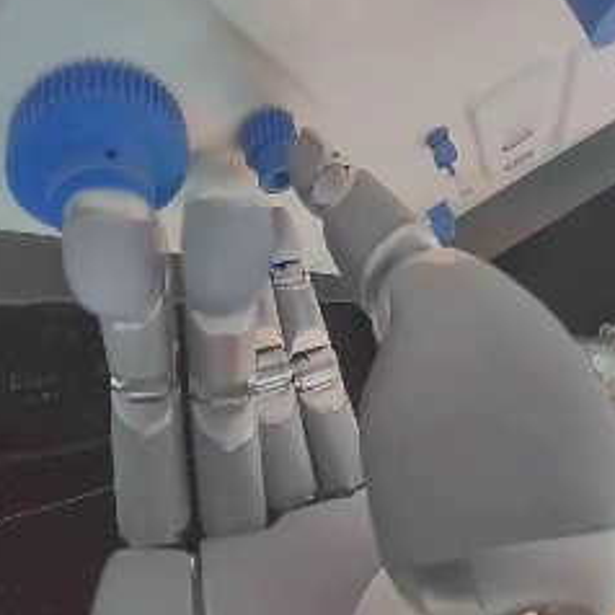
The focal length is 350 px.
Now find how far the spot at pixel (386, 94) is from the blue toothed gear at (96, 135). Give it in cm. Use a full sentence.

The vector from the blue toothed gear at (96, 135) to the spot at pixel (386, 94) has a length of 10.3 centimeters.

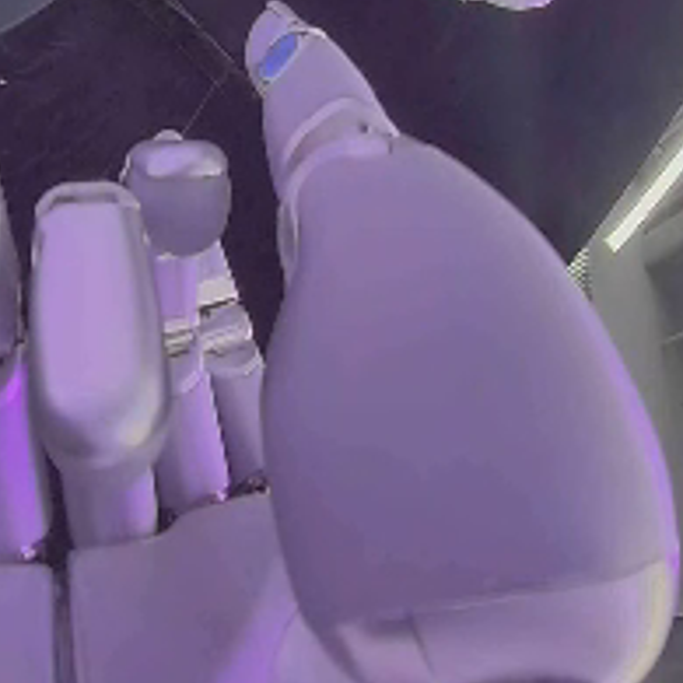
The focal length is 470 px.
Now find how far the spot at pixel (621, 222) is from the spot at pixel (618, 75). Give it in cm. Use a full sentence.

The vector from the spot at pixel (618, 75) to the spot at pixel (621, 222) has a length of 144.2 centimeters.

